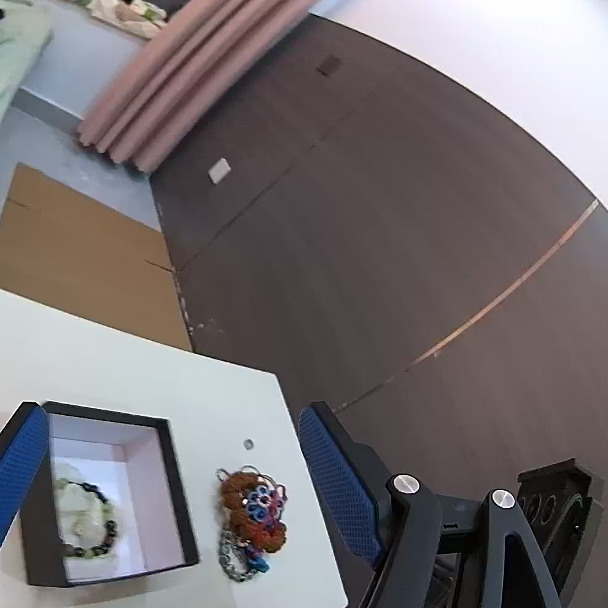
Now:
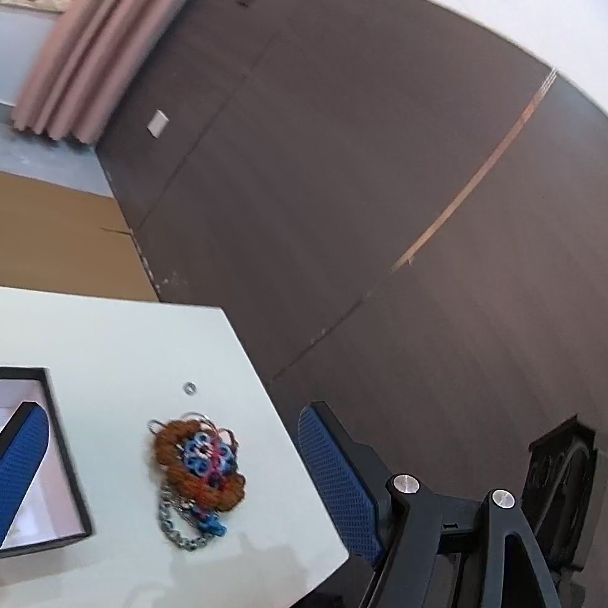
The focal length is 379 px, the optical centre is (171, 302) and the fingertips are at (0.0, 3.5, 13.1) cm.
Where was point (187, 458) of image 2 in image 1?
[249, 505]
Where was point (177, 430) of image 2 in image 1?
[241, 480]
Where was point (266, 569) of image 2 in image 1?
[290, 604]
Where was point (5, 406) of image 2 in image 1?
[113, 443]
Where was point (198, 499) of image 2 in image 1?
[255, 540]
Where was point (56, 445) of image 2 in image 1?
[168, 488]
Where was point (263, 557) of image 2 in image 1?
[288, 593]
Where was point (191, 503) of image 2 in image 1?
[246, 543]
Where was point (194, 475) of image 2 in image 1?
[254, 520]
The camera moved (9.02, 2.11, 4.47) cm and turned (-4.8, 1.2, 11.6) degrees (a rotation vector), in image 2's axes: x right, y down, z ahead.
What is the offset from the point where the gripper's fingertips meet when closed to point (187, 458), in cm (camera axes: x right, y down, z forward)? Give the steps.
In image 1: (249, 505)
Lens distortion: too large to triangulate
Depth by eye: about 29.7 cm
Right of the camera: about 1.3 cm
Down from the camera: about 13.0 cm
Offset = (right, down, depth) - fingertips = (1.3, 13.0, 29.7) - (0.0, 3.5, 13.1) = (1.3, 9.5, 16.6) cm
Between the fingers? no
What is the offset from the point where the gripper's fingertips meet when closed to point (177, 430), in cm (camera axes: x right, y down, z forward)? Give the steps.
In image 1: (241, 480)
Lens distortion: too large to triangulate
Depth by eye: about 31.8 cm
Right of the camera: about 0.5 cm
Down from the camera: about 11.1 cm
Offset = (right, down, depth) - fingertips = (0.5, 11.1, 31.8) - (0.0, 3.5, 13.1) = (0.5, 7.6, 18.7) cm
Between the fingers? no
